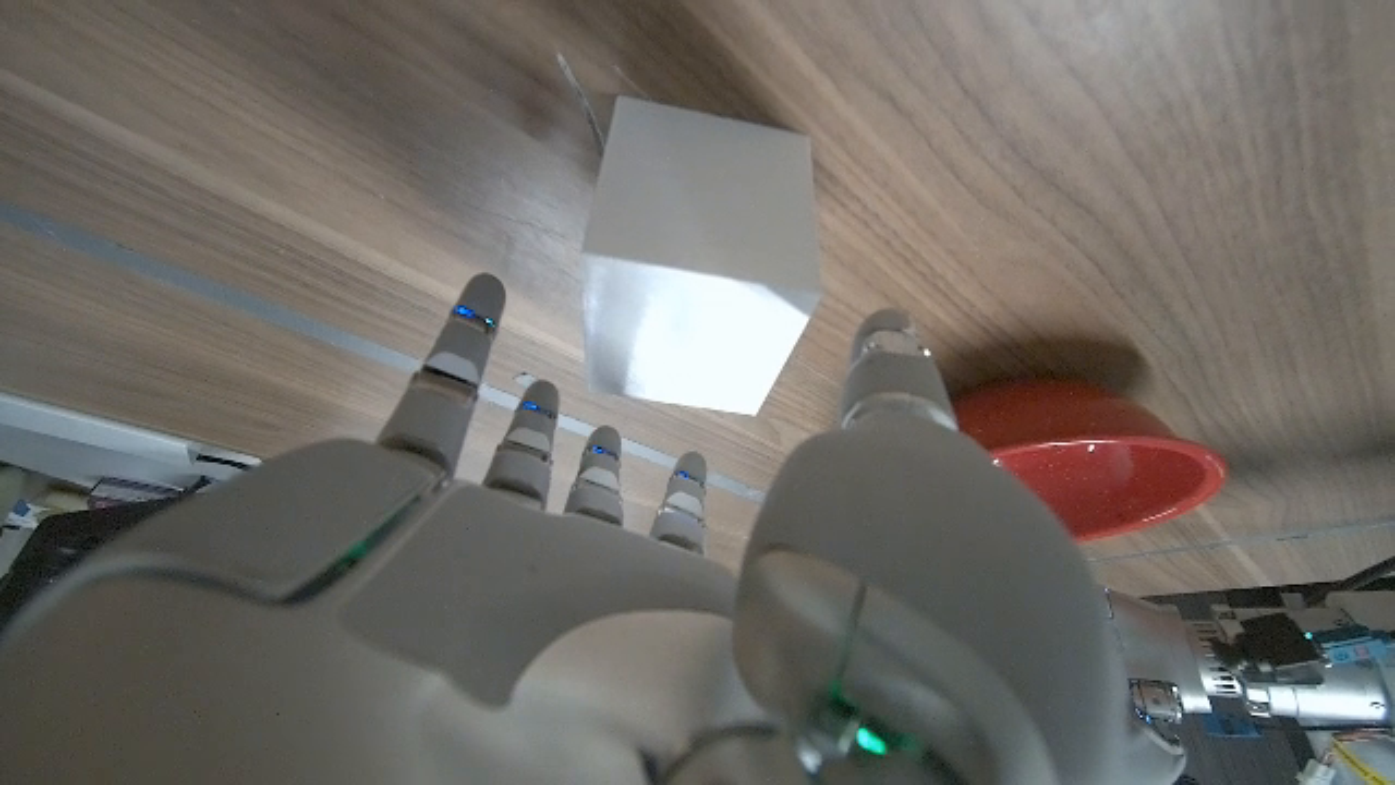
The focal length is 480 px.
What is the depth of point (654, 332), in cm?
14.4
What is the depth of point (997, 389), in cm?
26.0
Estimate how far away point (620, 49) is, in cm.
14.6
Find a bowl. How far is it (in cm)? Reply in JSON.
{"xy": [1090, 472], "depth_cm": 29.6}
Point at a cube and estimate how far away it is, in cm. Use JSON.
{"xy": [698, 254], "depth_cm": 12.8}
